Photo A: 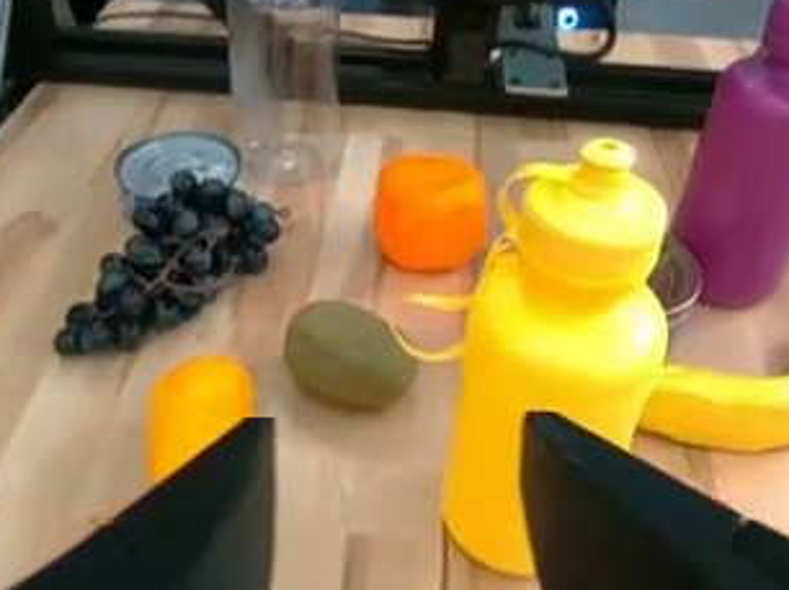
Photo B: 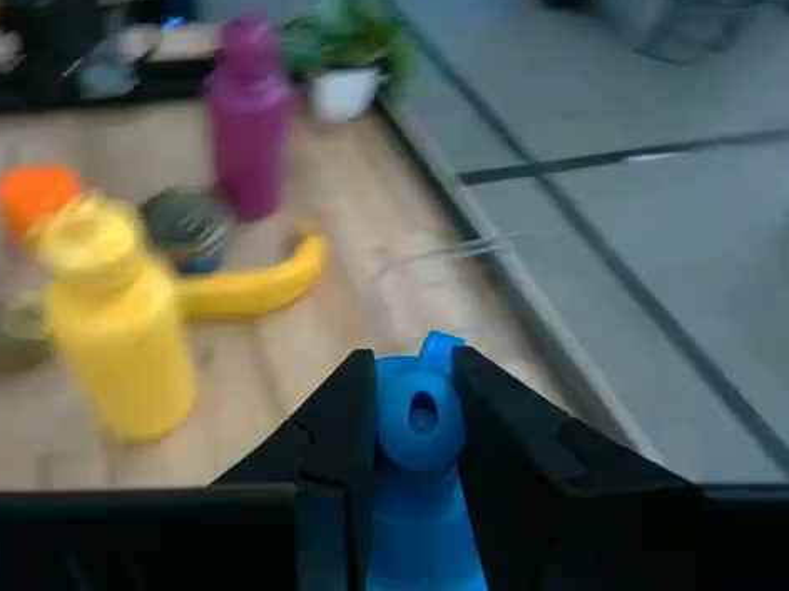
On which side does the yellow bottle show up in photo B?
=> left
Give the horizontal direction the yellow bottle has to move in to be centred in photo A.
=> left
